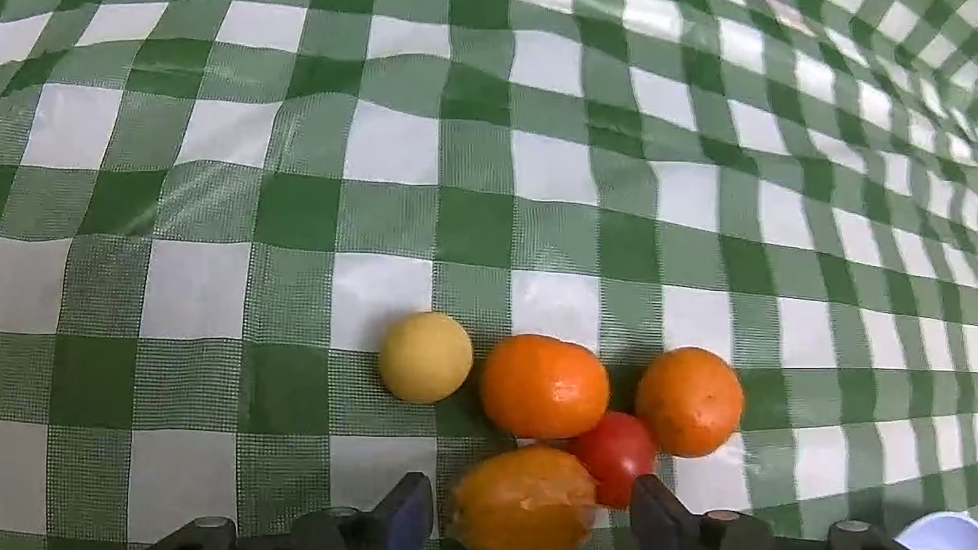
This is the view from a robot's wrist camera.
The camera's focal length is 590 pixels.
[request] Give your best guess for how wide the small yellow fruit at x=424, y=356 is. Answer in meters. Return JSON.
[reply] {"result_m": 0.027}
[request] What's the camera depth reading for the red tomato at x=619, y=450, in meters? Return JSON.
[reply] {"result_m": 0.181}
[request] Between the green-and-white checked cloth at x=826, y=102 and the small yellow fruit at x=424, y=356, what's the distance, in meters? Return JSON.
[reply] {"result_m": 0.304}
[request] If I'm looking through this camera, how far away is the small yellow fruit at x=424, y=356, in meters? Return JSON.
[reply] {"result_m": 0.165}
